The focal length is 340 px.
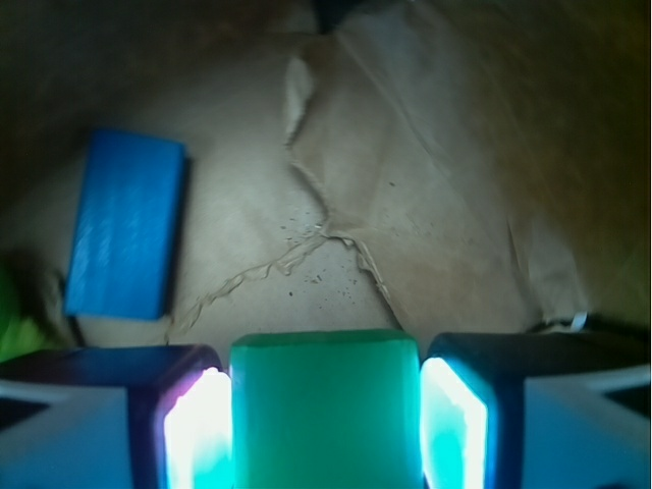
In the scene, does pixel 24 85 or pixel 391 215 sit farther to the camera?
pixel 391 215

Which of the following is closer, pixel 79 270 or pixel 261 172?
pixel 79 270

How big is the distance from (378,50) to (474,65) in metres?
0.038

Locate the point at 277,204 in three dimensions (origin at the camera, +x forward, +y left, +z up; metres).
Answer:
(0.135, 0.013, 0.018)

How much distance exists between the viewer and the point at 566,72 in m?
0.096

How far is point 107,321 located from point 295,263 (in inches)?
2.85

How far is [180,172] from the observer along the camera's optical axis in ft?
0.376

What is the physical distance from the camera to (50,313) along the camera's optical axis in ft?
0.363

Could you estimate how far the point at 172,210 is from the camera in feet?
0.366

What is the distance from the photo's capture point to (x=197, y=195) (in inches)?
5.09

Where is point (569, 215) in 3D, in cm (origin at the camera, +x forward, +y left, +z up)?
(12.0, -9.7, 1.3)

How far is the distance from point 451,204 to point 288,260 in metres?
0.075

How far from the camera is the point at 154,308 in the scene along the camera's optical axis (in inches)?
4.21

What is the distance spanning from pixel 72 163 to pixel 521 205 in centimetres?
17.5

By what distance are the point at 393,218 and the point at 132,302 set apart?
10.3 centimetres

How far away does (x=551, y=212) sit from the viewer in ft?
0.413

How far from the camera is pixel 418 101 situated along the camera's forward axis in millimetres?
136

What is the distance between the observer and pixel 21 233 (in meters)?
0.114

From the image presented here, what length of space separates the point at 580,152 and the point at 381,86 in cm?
7.8

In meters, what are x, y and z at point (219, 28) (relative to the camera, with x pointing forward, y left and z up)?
(0.122, 0.034, 0.083)

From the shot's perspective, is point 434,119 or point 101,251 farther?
point 434,119
